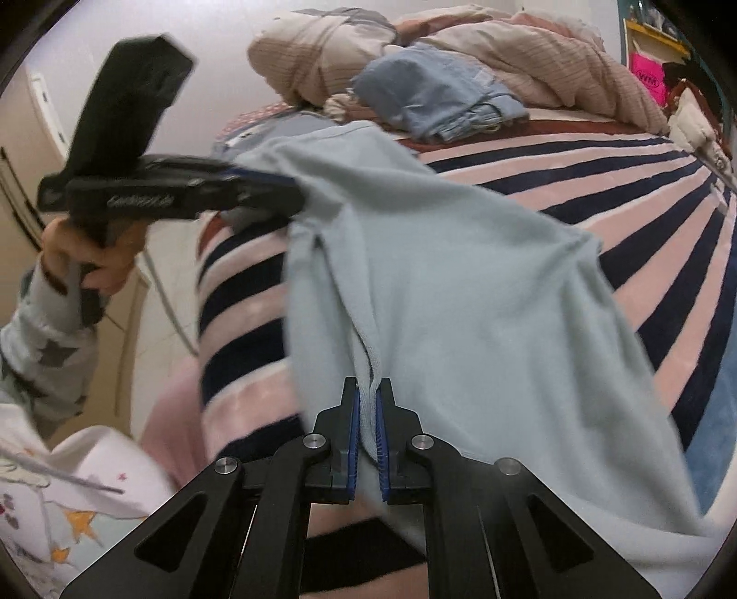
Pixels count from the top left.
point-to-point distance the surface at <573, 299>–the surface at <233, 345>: 0.230 meters.
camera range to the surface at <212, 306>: 0.220 meters.
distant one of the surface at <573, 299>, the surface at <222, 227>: The surface at <222, 227>.
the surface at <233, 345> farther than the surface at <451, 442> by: 0.070 meters.
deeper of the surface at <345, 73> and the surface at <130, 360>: The surface at <130, 360>.
